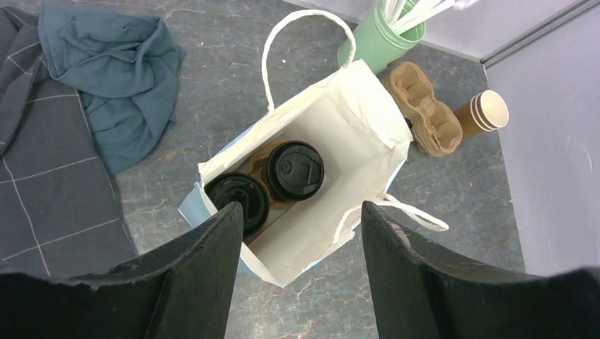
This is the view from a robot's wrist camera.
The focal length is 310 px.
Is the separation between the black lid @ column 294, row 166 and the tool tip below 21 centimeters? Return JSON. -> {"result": false}
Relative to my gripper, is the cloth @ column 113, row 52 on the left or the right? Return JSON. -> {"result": "left"}
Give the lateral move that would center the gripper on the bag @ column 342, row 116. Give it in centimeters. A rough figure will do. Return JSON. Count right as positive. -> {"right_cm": 5}
